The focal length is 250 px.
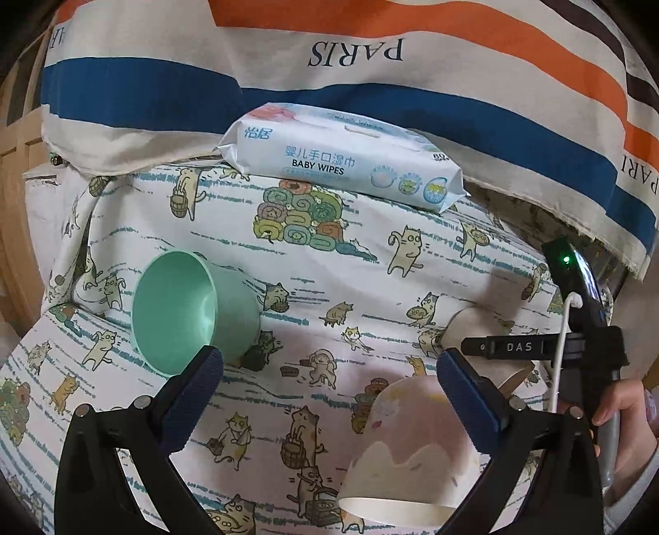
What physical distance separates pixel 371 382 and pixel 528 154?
325 mm

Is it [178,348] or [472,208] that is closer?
[178,348]

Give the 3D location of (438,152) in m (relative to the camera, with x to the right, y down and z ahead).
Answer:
(0.101, -0.112, 0.197)

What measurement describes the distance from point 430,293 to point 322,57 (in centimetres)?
29.2

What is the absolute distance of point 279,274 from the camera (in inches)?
8.72

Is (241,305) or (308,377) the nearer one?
(241,305)

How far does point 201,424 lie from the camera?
0.149 m

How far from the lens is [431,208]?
0.209 m

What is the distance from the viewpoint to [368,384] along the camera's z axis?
222 mm

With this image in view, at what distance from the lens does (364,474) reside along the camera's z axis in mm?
99

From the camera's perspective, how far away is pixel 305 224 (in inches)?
8.00

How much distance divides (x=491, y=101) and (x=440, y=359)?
282mm

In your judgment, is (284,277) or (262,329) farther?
(262,329)

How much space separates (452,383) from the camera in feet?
0.294

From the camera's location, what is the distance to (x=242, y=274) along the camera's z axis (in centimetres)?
21.7

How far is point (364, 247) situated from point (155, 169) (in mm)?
204

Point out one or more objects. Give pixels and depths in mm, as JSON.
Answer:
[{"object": "mint green plastic cup", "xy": [190, 312], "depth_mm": 199}, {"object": "patterned paper cup", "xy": [407, 457], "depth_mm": 97}, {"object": "fabric", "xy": [329, 61], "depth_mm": 216}, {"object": "cloth", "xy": [329, 288], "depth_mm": 236}]

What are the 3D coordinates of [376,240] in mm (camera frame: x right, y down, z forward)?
(42, -30, 219)
